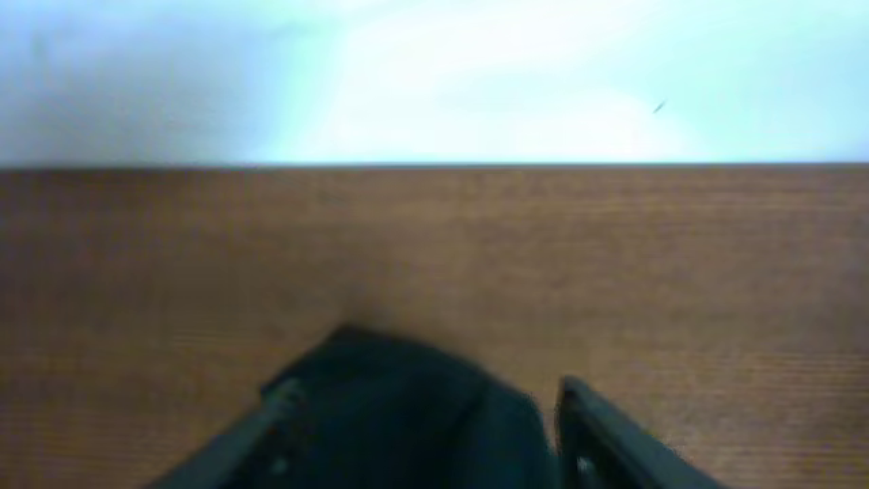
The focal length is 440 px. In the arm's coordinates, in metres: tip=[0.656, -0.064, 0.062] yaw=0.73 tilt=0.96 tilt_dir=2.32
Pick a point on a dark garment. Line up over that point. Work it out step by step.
Dark garment: pixel (414, 423)
Spot straight below the gripper: (437, 430)
Gap right in the picture ~ -0.007 m
Gap up in the picture ~ 0.002 m
Picture right, in the arm's axes = (cos(yaw), sin(yaw)) = (cos(0.73), sin(0.73)) = (0.745, 0.667)
Picture up, in the arm's axes = (-sin(yaw), cos(yaw)) = (-0.667, 0.745)
Move = gap right * picture right + gap up * picture up = -0.007 * (0.745, 0.667) + 0.002 * (-0.667, 0.745) = (-0.007, -0.003) m
New position = tip + move = (0.656, -0.064) + (-0.007, -0.003) = (0.649, -0.067) m
Distance to move = sqrt((-0.007)**2 + (-0.003)**2) = 0.008 m
Lined up already (within 0.02 m)? 0.008 < 0.02, so yes
